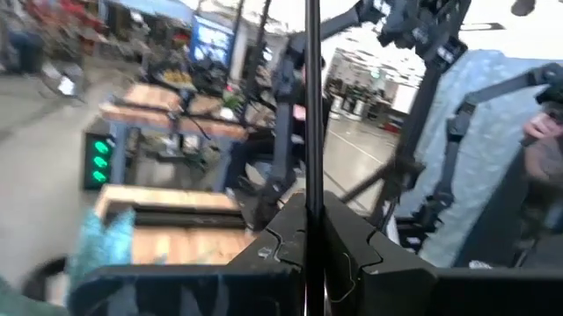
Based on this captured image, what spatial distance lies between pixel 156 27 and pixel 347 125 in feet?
10.859

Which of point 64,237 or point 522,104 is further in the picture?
point 522,104

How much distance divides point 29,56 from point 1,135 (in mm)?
1775

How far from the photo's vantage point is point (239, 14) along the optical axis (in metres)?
3.041

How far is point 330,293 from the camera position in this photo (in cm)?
7.9

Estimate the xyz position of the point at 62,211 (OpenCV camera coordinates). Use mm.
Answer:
(-1464, 344, 1870)

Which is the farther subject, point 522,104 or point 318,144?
point 522,104

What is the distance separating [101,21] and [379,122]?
4.454 metres

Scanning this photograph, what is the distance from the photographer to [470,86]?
7.776 feet

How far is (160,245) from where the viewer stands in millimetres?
603

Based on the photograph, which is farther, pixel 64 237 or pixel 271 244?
pixel 64 237

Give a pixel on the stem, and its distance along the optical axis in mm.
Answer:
[313, 132], 93 mm

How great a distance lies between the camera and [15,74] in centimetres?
372.0

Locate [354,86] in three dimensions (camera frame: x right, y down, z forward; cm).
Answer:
(116.7, -122.1, 469.4)

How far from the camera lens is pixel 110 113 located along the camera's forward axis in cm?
139.8

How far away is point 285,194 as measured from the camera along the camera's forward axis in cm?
72.8

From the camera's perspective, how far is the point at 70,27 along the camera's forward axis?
152.73 inches

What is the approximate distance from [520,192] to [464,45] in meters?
1.924
